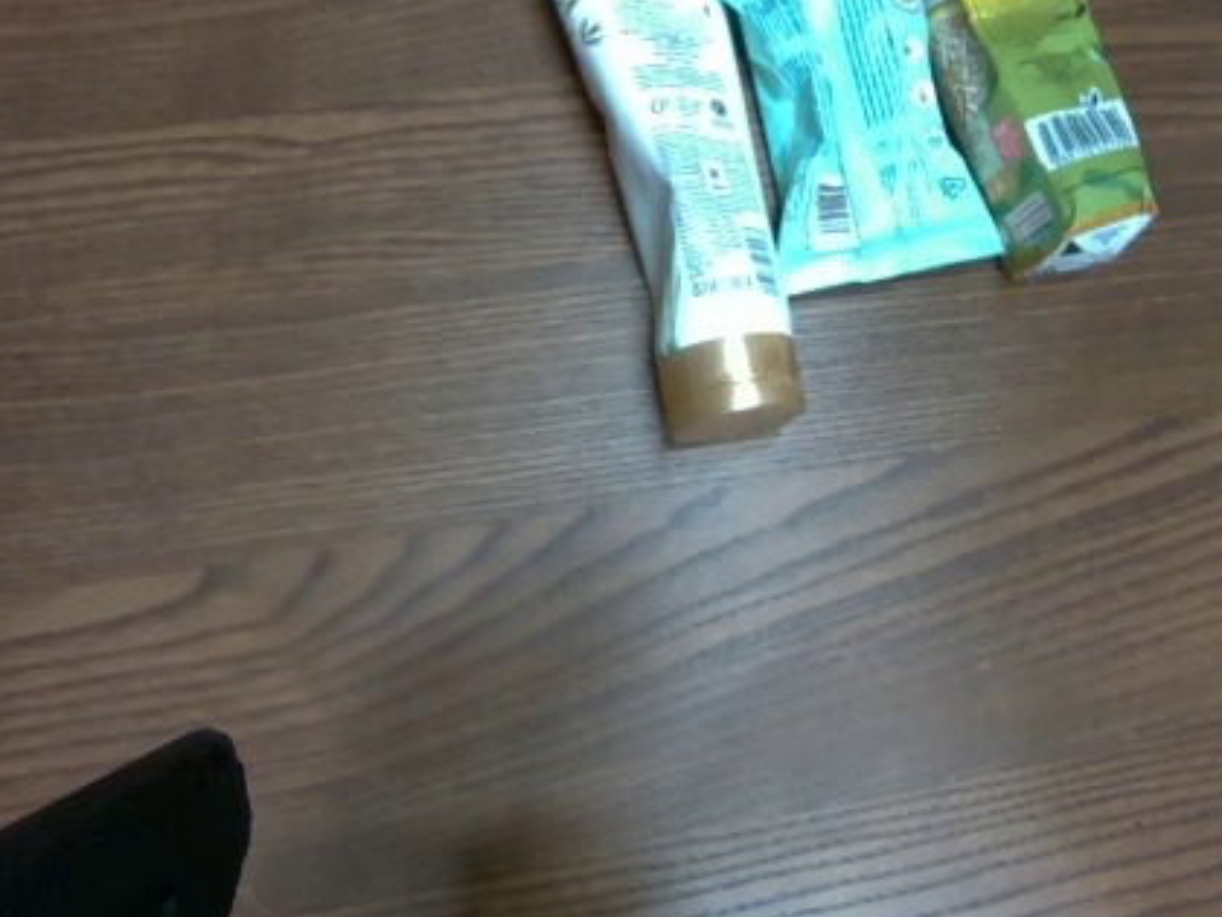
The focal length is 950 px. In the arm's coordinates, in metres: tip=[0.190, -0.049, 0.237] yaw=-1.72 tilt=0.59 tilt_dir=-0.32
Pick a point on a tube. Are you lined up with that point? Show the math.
Tube: at (641, 13)
Going straight down, the gripper lands at: (639, 631)
Gap right in the picture ≈ -0.005 m
Gap up in the picture ≈ 0.217 m
Picture right, in the arm's axes = (cos(yaw), sin(yaw)) = (cos(-1.72), sin(-1.72)) = (-0.149, -0.989)
Picture up, in the arm's axes = (-sin(yaw), cos(yaw)) = (0.989, -0.149)
Move = gap right · picture right + gap up · picture up = -0.005 · (-0.149, -0.989) + 0.217 · (0.989, -0.149) = (0.215, -0.027) m
New position = tip + move = (0.190, -0.049) + (0.215, -0.027) = (0.405, -0.076) m
Distance to move = √(0.215² + (-0.027)²) = 0.217 m
Lined up (within 0.02 m)? 0.217 ≥ 0.02, so no
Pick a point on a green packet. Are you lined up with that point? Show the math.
Green packet: at (1034, 103)
Going straight down, the gripper lands at: (639, 631)
Gap right in the picture ≈ 0.129 m
Gap up in the picture ≈ 0.181 m
Picture right, in the arm's axes = (cos(yaw), sin(yaw)) = (cos(-1.72), sin(-1.72)) = (-0.149, -0.989)
Picture up, in the arm's axes = (-sin(yaw), cos(yaw)) = (0.989, -0.149)
Move = gap right · picture right + gap up · picture up = 0.129 · (-0.149, -0.989) + 0.181 · (0.989, -0.149) = (0.160, -0.155) m
New position = tip + move = (0.190, -0.049) + (0.160, -0.155) = (0.350, -0.204) m
Distance to move = √(0.160² + (-0.155)²) = 0.223 m
Lined up (within 0.02 m)? 0.223 ≥ 0.02, so no
